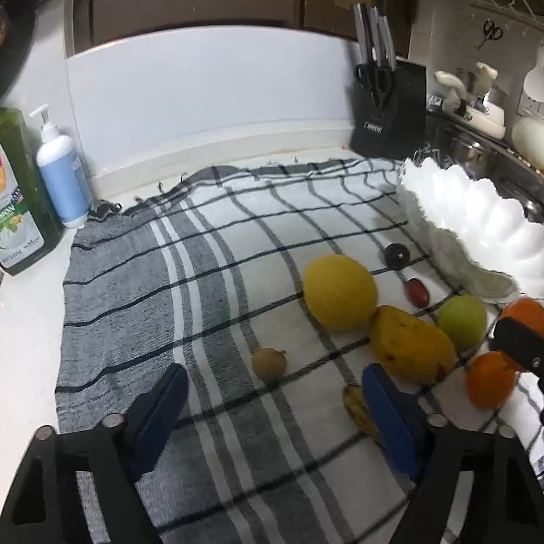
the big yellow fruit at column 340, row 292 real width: 5 cm
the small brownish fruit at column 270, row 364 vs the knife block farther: The knife block
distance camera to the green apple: 18 cm
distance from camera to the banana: 15 cm
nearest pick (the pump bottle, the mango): The mango
